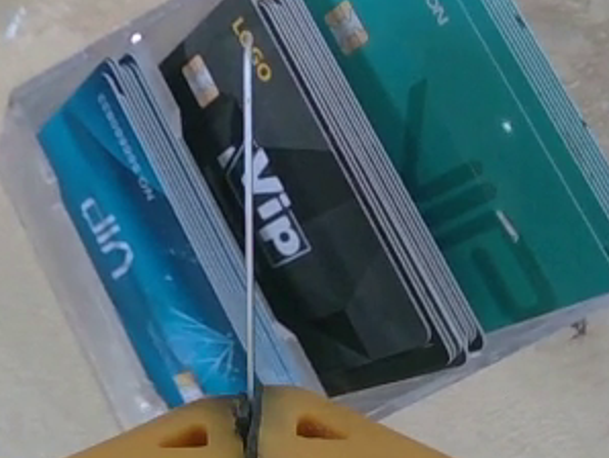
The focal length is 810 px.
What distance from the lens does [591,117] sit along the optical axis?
0.24m

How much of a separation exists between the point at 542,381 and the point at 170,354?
10.6 cm

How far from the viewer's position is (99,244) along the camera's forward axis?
202 millimetres

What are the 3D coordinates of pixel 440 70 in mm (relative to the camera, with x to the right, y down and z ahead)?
(29, -34, 170)

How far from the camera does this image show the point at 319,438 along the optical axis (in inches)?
3.23

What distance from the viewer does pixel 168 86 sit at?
0.18 metres

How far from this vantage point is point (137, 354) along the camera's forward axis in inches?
8.13

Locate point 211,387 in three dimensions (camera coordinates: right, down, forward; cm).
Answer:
(-2.2, 3.6, 19.0)

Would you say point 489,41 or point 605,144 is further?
point 605,144

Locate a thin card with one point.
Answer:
(252, 209)

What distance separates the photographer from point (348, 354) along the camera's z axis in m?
0.18

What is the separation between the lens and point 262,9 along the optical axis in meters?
0.17

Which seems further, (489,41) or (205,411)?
(489,41)

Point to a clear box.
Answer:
(41, 135)

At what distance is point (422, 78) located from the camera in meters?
0.17

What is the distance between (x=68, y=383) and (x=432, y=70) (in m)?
0.13

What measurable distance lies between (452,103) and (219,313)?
68 millimetres

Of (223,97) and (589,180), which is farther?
(223,97)

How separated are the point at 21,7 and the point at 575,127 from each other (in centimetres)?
15.9
